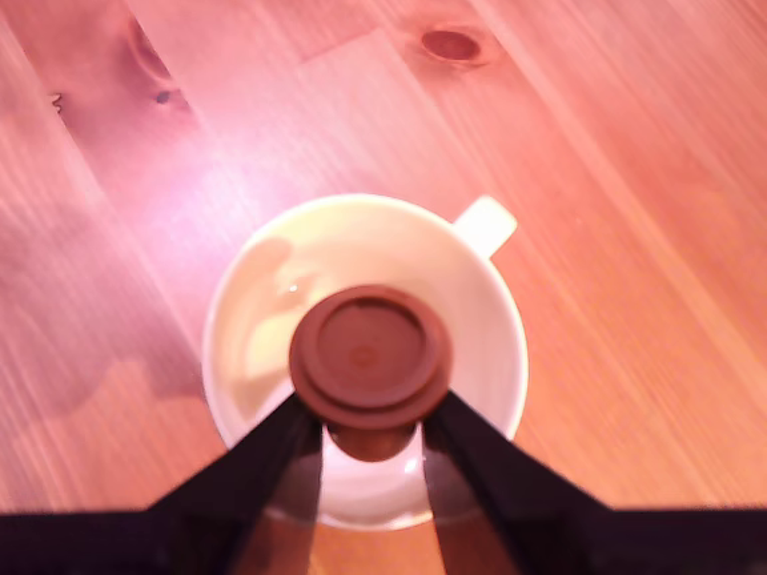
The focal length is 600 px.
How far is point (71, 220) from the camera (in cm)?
22.5
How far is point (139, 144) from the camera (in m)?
0.237
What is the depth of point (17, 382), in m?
0.206
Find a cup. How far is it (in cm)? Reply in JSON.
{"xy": [330, 245], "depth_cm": 16.4}
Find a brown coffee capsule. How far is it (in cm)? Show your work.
Location: (372, 348)
Opposite edges: (314, 307), (423, 416)
Size in the image = sqrt((423 - 314)^2 + (416 - 307)^2) = 154 px
Real size ≈ 2.5 cm
Depth = focal length * real size / size in the image = 600 * 2.5 / 154 = 9.7 cm
